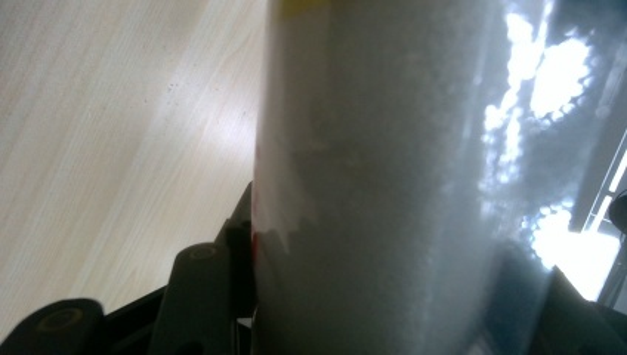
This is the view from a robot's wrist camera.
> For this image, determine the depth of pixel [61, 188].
17.6 centimeters
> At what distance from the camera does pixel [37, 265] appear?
18.4 centimeters
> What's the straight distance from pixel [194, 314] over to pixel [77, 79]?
15.8 centimeters
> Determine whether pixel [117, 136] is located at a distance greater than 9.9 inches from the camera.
no
